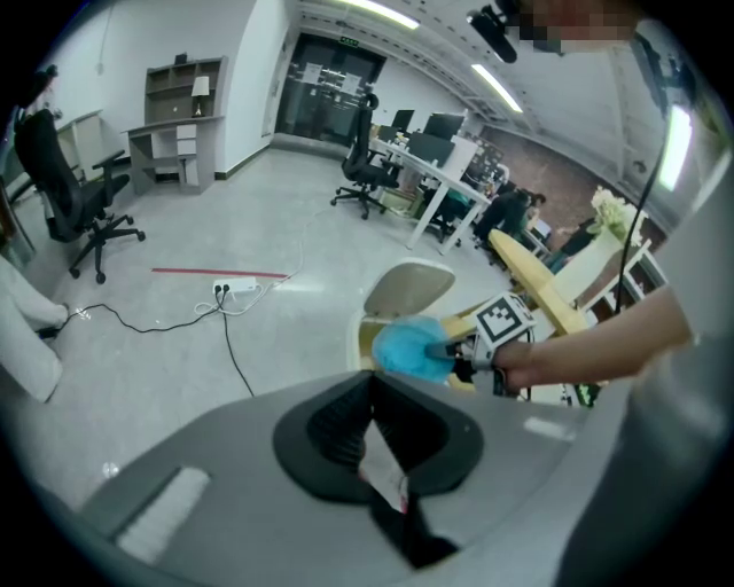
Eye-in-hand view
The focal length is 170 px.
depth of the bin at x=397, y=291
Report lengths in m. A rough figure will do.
about 0.40 m
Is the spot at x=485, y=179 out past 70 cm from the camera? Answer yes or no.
yes
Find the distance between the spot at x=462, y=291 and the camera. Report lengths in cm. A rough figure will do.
about 154 cm
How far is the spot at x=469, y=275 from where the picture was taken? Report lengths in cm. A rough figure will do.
about 184 cm
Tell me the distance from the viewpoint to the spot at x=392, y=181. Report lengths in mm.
about 1645 mm
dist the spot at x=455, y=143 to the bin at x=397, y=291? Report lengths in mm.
about 1478 mm
